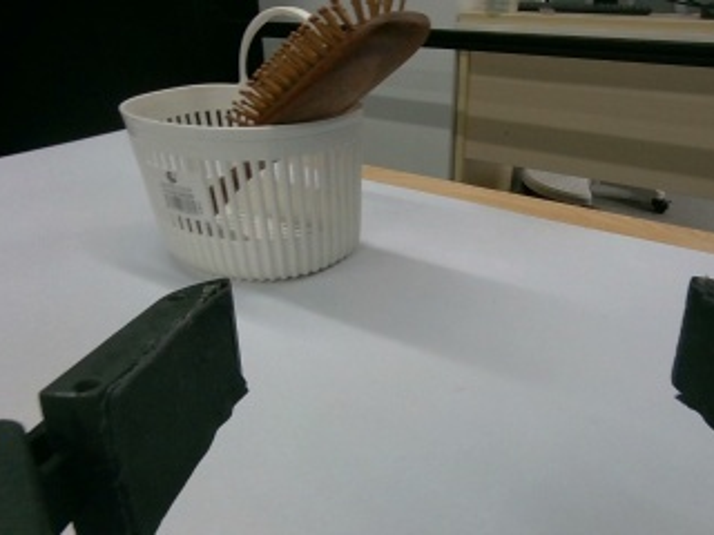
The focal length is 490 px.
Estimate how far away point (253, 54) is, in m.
1.50
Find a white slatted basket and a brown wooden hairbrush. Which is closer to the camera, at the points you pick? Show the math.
White slatted basket: at (280, 212), depth ≈ 28.8 cm
Brown wooden hairbrush: at (333, 54), depth ≈ 24.1 cm
Compare the depths: 24.1 < 28.8
Closer to the camera: brown wooden hairbrush
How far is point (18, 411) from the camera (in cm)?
21.4
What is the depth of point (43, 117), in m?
1.27
